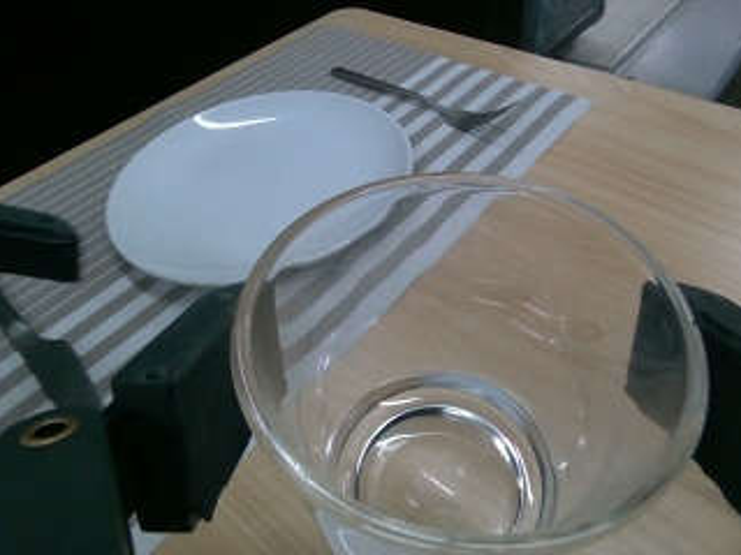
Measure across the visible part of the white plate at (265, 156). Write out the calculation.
Real size ≈ 19.8 cm
Edge pixels: (125, 257), (364, 102)
Size in pixels = √((364 − 125)² + (257 − 102)²) = 285 px
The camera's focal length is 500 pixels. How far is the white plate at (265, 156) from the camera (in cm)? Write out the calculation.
Distance = focal length × real size / size in pixels = 500 × 19.8 / 285 = 34.7 cm
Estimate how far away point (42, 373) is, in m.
0.258
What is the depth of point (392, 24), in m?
0.516
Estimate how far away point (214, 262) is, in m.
0.298
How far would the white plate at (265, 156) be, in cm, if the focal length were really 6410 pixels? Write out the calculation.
Distance = focal length × real size / size in pixels = 6410 × 19.8 / 285 = 445.3 cm
